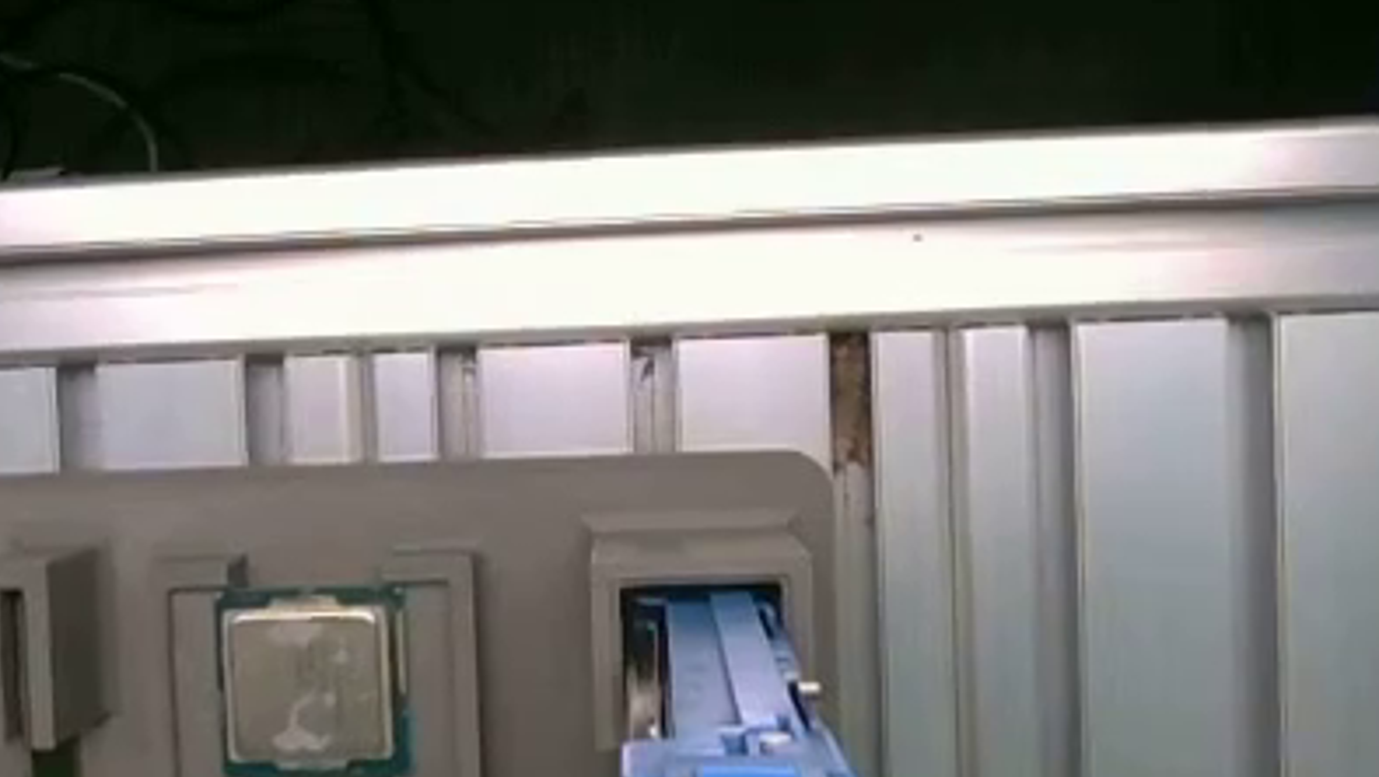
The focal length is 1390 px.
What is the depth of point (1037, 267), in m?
0.28
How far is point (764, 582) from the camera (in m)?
0.24
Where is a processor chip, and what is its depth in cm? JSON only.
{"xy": [306, 663], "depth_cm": 26.6}
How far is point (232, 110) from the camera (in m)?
1.12
